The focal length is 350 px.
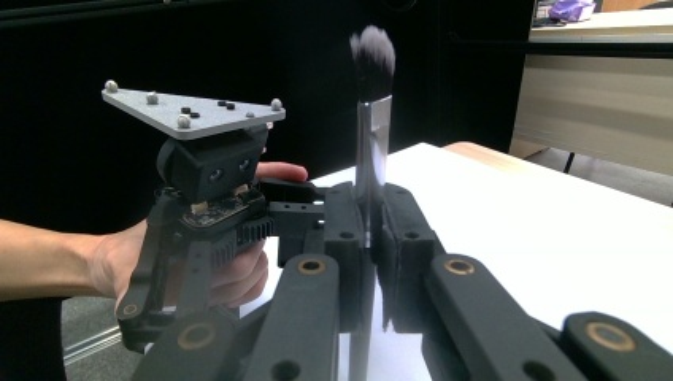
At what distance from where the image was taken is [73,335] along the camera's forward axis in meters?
1.271

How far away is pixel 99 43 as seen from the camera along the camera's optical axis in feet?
2.665

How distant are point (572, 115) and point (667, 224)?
4.161ft

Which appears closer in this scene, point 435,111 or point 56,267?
point 56,267

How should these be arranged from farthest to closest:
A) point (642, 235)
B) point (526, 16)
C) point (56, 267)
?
point (526, 16)
point (642, 235)
point (56, 267)

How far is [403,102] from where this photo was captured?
133.2 centimetres

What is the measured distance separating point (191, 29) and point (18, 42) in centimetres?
36.3

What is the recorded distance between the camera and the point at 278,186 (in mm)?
219

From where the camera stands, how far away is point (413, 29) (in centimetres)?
130.3

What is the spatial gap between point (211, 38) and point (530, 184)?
0.879 m

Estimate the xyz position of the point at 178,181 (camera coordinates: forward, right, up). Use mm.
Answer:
(177, -81, 4)

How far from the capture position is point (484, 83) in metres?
1.297

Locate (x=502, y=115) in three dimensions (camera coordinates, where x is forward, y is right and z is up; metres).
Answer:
(1.319, 0.639, 0.286)

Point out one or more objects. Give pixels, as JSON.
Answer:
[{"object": "brush", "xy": [370, 119]}]

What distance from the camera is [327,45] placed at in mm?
1142

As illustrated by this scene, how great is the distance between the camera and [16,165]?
0.775 meters

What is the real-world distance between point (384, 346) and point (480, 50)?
125.9 centimetres

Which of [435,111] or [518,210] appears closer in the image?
[518,210]
